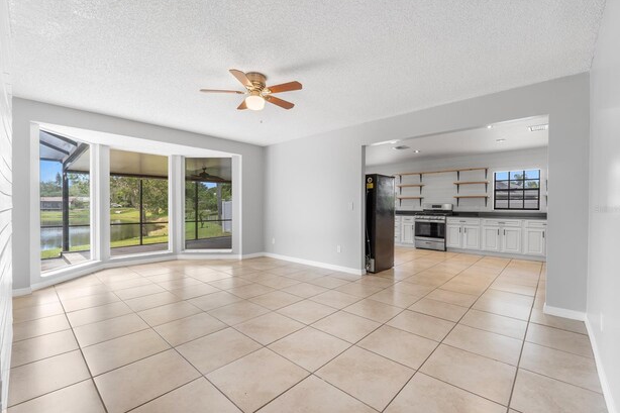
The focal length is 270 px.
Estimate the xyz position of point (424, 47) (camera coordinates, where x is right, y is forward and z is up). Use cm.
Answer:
(104, 252, 144)

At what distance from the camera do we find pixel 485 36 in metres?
2.35

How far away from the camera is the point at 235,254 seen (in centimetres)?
628

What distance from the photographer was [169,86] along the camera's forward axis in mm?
3279

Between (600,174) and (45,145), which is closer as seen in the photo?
(600,174)

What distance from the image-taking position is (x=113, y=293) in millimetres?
3769

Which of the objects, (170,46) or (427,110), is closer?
(170,46)

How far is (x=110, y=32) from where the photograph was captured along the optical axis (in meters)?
2.29

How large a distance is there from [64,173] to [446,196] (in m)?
8.88

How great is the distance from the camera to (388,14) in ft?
6.84

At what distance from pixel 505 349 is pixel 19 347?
4.16 metres

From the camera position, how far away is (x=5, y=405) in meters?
1.53

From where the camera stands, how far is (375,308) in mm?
3264

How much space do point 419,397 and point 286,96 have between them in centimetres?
340

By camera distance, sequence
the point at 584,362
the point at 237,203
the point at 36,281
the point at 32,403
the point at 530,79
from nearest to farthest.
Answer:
the point at 32,403
the point at 584,362
the point at 530,79
the point at 36,281
the point at 237,203

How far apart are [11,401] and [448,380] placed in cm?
285

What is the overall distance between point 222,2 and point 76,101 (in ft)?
10.4

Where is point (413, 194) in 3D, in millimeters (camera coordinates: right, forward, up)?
(3260, 8667, 374)

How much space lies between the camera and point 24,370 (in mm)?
1997

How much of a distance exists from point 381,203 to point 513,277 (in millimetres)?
2519

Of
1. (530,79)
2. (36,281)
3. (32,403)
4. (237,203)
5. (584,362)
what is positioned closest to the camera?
(32,403)

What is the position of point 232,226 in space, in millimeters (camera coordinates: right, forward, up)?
(-1814, 6389, -480)
